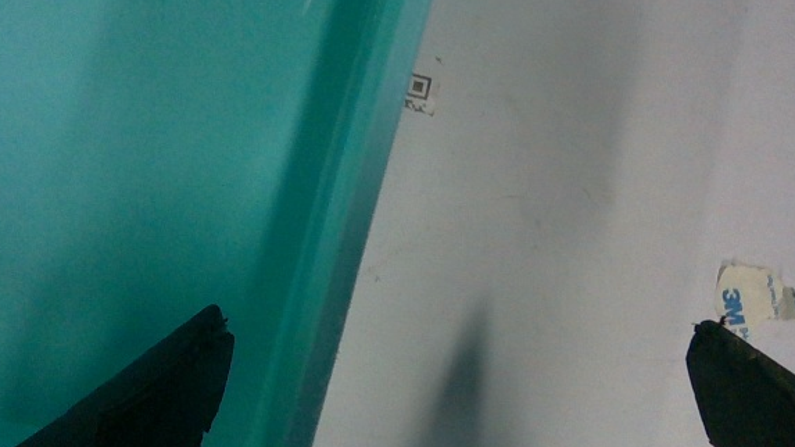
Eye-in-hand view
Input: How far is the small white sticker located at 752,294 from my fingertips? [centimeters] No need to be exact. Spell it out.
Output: Fourteen centimetres.
